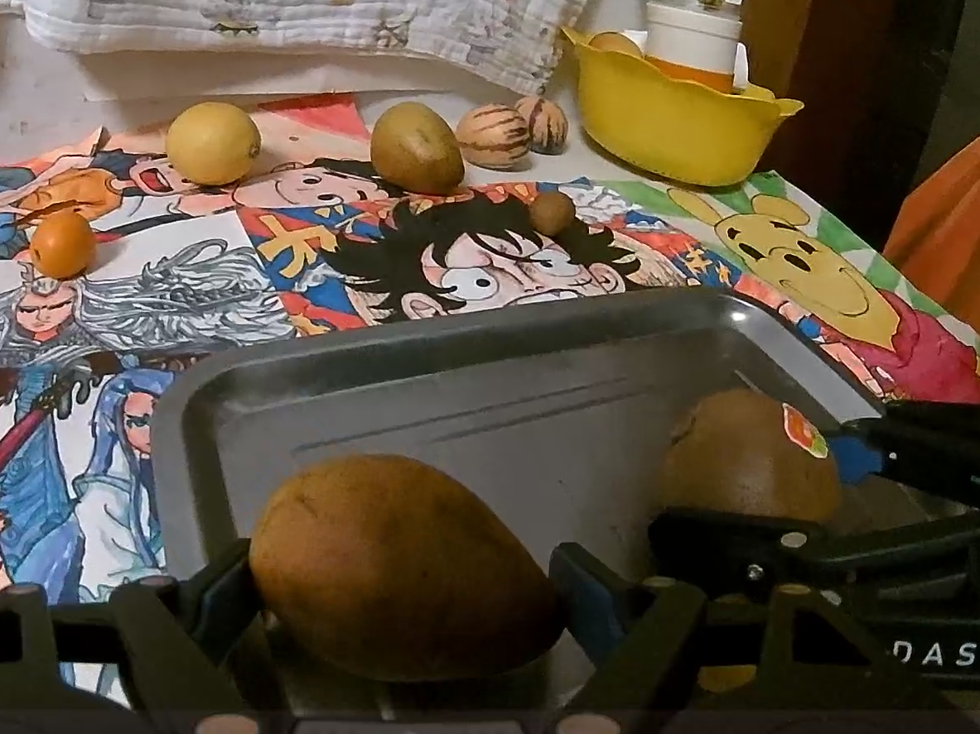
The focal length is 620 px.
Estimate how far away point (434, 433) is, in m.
0.22
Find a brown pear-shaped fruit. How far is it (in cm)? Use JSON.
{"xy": [381, 563], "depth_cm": 11.8}
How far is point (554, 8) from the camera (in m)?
0.44
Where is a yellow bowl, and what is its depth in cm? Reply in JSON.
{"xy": [680, 130], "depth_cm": 41.5}
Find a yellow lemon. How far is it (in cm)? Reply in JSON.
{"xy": [215, 141], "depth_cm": 33.7}
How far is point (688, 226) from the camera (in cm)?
40.5
